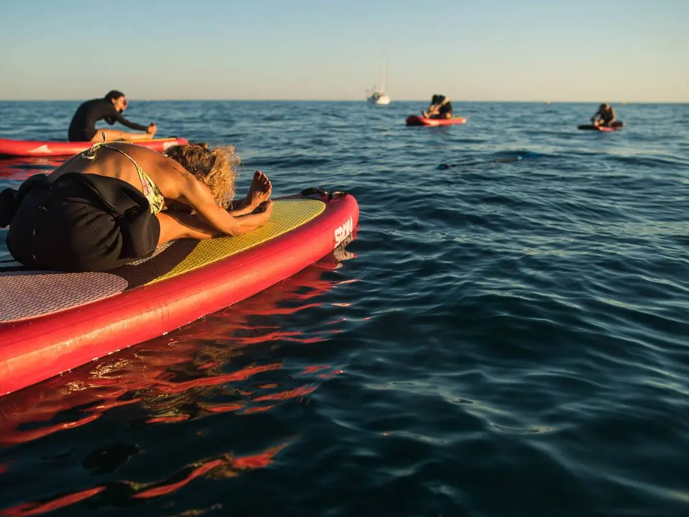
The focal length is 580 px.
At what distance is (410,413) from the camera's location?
10.4ft

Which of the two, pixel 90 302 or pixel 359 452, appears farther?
pixel 90 302

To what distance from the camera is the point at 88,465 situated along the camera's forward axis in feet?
8.47

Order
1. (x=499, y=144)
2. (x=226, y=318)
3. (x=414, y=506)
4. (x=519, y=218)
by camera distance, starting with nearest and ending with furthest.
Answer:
(x=414, y=506) < (x=226, y=318) < (x=519, y=218) < (x=499, y=144)

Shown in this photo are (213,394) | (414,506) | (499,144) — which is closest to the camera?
(414,506)

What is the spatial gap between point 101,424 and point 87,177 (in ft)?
4.89

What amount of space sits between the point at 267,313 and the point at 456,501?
2374mm

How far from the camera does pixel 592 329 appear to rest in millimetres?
4369

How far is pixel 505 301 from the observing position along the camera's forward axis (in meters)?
4.81

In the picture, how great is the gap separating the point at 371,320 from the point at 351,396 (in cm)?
117

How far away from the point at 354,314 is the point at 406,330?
18.5 inches

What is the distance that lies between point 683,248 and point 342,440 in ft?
17.8

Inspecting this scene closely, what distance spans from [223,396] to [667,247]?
5.56 m

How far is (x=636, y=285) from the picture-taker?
537cm

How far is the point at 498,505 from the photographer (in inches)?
97.5

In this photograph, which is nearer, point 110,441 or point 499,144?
point 110,441

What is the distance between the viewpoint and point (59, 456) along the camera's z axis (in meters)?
2.63

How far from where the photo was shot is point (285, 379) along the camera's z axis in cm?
350

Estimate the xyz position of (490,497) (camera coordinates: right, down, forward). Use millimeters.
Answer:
(626, 1028, 2526)

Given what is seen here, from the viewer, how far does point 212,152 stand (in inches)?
170

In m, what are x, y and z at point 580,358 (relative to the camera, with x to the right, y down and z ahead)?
(1.56, 0.66, 3.92)

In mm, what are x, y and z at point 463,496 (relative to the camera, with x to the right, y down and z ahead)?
(508, 1024, 2521)

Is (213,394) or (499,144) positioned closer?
(213,394)
